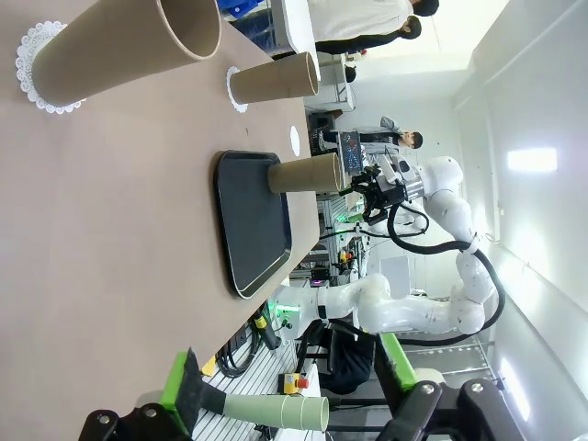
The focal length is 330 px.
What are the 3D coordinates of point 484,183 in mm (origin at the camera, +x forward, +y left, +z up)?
(3770, -2455, 537)

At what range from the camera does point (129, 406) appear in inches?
11.40

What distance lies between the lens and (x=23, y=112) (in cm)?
20.1

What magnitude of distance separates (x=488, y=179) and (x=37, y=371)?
14.511 ft

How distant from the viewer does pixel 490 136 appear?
3.40 meters

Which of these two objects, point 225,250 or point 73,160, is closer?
point 73,160

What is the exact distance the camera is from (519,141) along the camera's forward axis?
2.67 metres

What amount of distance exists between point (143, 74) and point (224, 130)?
360mm

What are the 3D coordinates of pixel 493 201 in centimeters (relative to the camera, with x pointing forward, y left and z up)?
(353.8, -243.7, 28.5)

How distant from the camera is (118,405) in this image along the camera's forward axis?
10.87 inches

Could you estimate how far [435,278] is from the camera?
15.483 feet

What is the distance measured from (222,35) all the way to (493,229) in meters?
4.00

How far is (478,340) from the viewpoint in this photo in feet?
12.45

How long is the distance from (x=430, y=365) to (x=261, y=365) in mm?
3431

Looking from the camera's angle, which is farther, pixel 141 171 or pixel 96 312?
pixel 141 171

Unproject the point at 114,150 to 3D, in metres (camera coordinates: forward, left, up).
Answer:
(0.314, 0.191, 0.080)

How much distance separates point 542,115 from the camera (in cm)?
214.0

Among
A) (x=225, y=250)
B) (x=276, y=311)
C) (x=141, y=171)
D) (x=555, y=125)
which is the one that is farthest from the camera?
(x=555, y=125)

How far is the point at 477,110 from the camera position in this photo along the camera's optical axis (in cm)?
369.6

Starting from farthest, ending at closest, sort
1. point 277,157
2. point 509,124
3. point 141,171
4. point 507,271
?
1. point 507,271
2. point 509,124
3. point 277,157
4. point 141,171

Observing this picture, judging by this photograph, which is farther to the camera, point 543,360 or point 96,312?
point 543,360

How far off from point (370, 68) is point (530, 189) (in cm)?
248.7

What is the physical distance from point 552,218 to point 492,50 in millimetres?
1958
